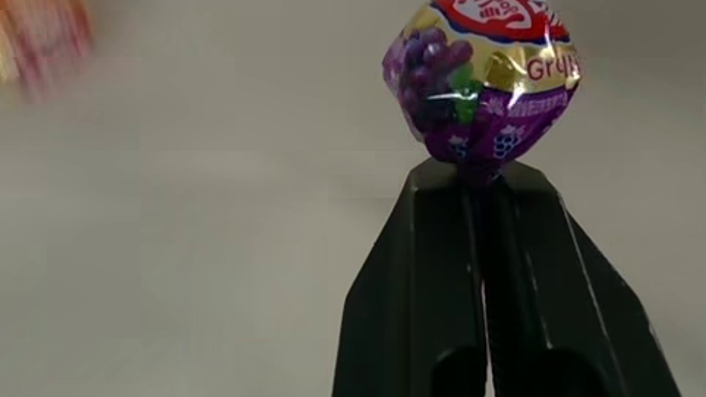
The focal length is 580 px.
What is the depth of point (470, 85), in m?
0.07
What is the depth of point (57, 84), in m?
0.17
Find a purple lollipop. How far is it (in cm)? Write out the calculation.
Pixel: (481, 69)
Opposite edges: (415, 137), (547, 5)
Span in pixels = √((547 - 415)² + (137 - 5)²) = 187 px
Physical span ≈ 2.6 cm
Distance = focal length × physical span / span in pixels = 580 × 2.6 / 187 = 8.1 cm
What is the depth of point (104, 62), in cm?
17.5
